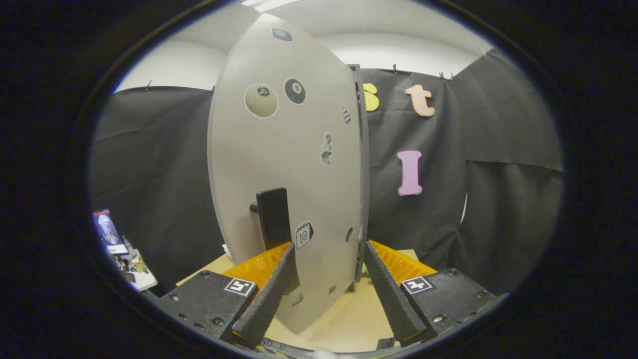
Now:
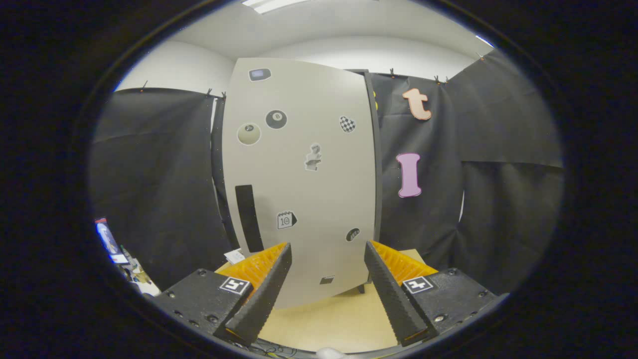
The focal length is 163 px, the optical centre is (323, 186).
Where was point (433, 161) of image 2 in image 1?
[436, 160]
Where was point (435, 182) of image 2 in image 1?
[437, 181]
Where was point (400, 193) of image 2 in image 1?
[400, 191]
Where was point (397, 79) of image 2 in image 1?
[400, 74]
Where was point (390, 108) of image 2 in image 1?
[392, 104]
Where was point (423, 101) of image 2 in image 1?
[427, 98]
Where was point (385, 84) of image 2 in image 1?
[387, 80]
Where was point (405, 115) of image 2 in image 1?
[408, 112]
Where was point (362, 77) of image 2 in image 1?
[352, 71]
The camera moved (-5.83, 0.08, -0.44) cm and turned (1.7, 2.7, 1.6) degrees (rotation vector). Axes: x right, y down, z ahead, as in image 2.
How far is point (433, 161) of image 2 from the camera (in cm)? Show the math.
In image 1: (436, 160)
Lens distortion: too large to triangulate
Estimated depth ≈ 89.0 cm
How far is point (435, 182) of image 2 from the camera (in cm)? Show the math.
In image 1: (437, 181)
Lens distortion: too large to triangulate
Estimated depth ≈ 90.7 cm
